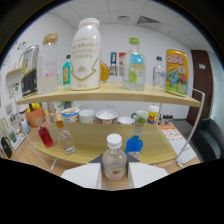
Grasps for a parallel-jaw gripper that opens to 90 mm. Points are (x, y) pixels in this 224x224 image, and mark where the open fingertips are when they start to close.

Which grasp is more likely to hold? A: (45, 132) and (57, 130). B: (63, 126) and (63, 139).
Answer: B

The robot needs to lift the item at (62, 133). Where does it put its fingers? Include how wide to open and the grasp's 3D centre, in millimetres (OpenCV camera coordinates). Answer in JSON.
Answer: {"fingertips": [[53, 137], [72, 128]], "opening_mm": 58, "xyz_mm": [-118, 49, 183]}

